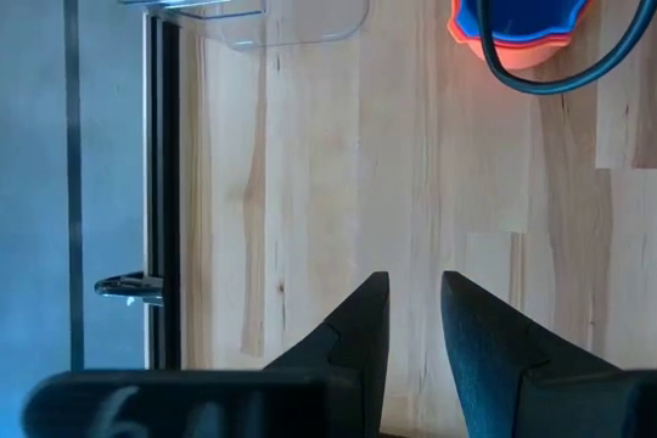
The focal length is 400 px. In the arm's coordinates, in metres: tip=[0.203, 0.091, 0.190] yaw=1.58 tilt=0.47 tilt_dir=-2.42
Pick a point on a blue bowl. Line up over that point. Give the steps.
Blue bowl: at (528, 20)
Going straight down, the gripper lands at: (482, 248)
Offset right in the picture ≈ 0.033 m
Offset up in the picture ≈ 0.141 m
Picture right, in the arm's axes = (cos(yaw), sin(yaw)) = (cos(1.58), sin(1.58)) = (-0.009, 1.000)
Picture up, in the arm's axes = (-sin(yaw), cos(yaw)) = (-1.000, -0.009)
Move = offset right × picture right + offset up × picture up = 0.033 × (-0.009, 1.000) + 0.141 × (-1.000, -0.009) = (-0.141, 0.032) m
New position = tip + move = (0.203, 0.091) + (-0.141, 0.032) = (0.062, 0.123) m
Length of the move = √((-0.141)² + 0.032²) = 0.145 m
Lined up already (within 0.02 m)? 0.145 ≥ 0.02, so no
